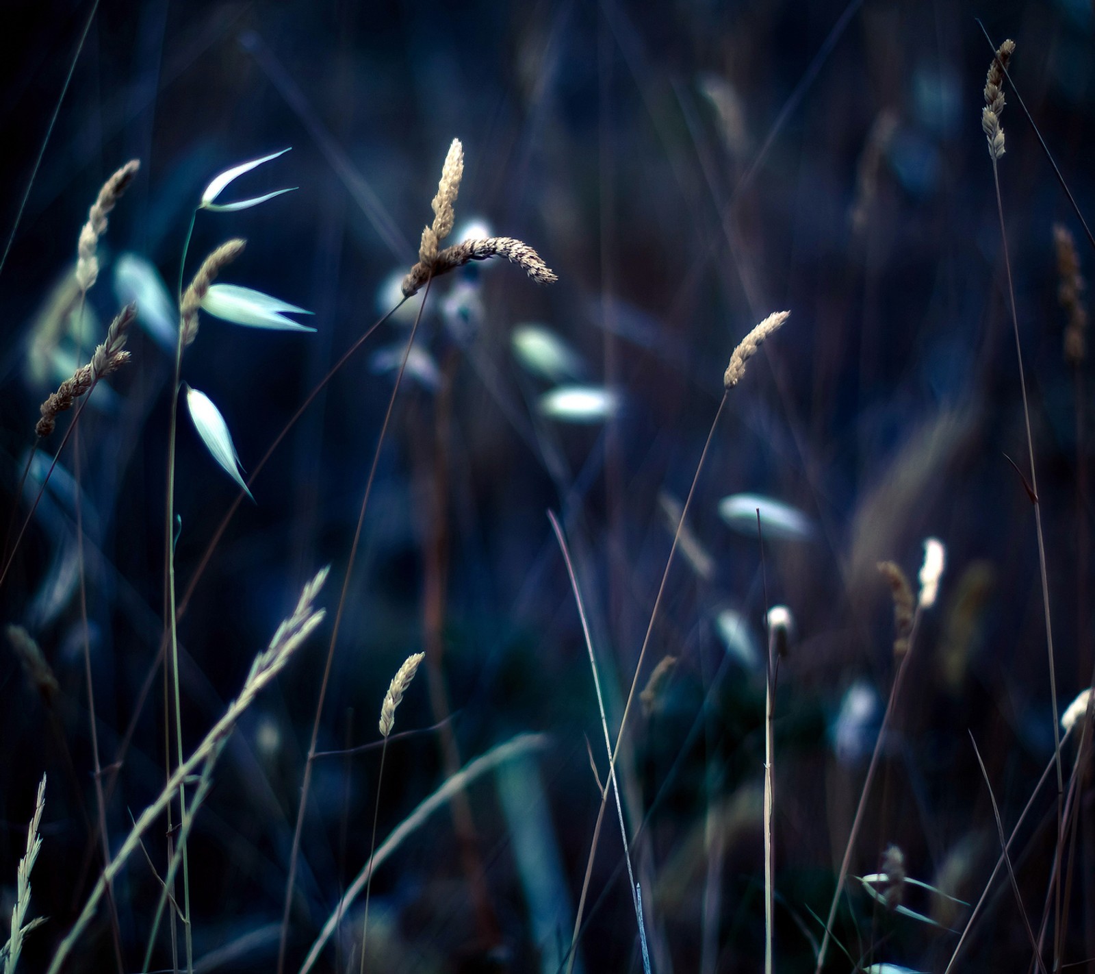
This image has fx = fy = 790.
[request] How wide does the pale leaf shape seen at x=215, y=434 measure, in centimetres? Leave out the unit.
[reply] 0.5
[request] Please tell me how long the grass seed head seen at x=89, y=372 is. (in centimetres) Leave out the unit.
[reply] 2.9
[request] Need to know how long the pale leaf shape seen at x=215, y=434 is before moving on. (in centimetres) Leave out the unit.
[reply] 2.6
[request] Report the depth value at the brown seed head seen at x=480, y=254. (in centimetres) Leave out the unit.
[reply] 13.2
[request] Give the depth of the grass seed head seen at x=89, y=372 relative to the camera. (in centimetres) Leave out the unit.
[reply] 14.1
